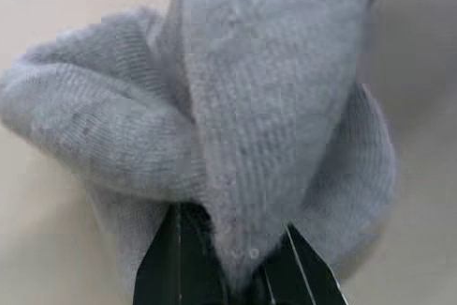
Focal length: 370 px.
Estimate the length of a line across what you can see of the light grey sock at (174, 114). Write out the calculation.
Physical size ≈ 9.2 cm
Edges: (8, 126), (372, 101)
Apparent size = √((372 - 8)² + (126 - 101)²) = 365 px
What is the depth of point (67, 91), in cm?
7.8
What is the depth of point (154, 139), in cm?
7.1
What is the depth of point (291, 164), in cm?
6.1
